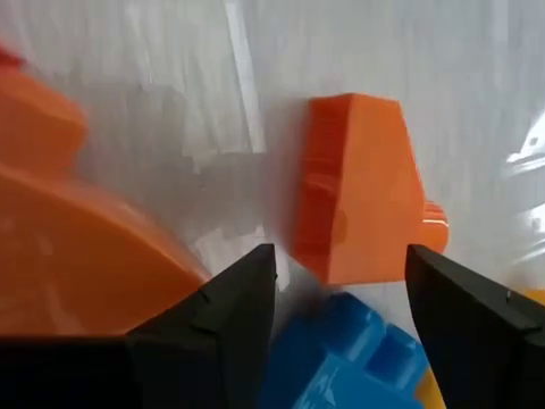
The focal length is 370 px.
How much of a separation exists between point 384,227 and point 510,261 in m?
0.124

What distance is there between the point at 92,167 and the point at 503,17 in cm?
19.8

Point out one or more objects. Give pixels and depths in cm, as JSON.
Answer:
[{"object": "loose orange block", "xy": [354, 188], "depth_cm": 12.9}, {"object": "blue block", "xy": [324, 352], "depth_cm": 13.7}]

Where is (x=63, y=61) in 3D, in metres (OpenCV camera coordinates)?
(-0.064, -0.044, 0.119)

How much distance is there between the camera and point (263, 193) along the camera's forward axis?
14.7 centimetres

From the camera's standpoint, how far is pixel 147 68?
126 millimetres

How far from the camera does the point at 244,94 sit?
13.8 centimetres

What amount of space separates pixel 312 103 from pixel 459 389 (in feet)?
0.362

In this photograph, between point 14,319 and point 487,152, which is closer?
point 14,319

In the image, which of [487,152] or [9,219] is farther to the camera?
[487,152]

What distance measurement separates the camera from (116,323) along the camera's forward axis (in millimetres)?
104

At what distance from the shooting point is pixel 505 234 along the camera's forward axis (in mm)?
200

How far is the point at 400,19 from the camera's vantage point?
154 mm

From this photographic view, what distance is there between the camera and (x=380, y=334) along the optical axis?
0.149 m

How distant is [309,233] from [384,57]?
0.083 meters

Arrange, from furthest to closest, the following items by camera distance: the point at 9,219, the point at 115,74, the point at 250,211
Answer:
the point at 250,211
the point at 115,74
the point at 9,219

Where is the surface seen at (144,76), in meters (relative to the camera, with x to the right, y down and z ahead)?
(-0.042, -0.042, 0.127)

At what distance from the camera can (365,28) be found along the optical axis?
150mm
